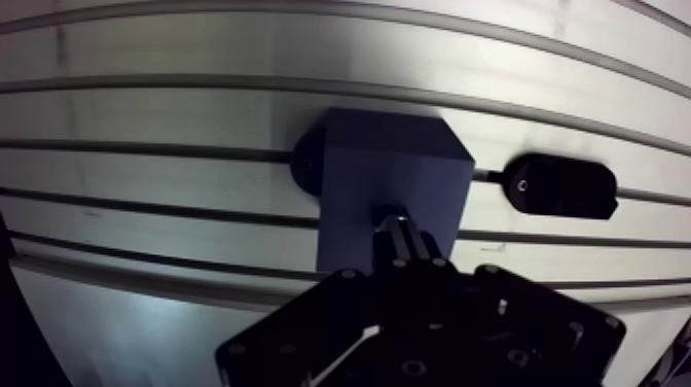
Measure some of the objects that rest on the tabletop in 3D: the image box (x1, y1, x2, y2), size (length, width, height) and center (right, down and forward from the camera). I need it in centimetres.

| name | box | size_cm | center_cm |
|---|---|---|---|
| black plastic device | [488, 153, 618, 219] | [10.6, 4.1, 2.9] | [15.4, -0.4, 25.6] |

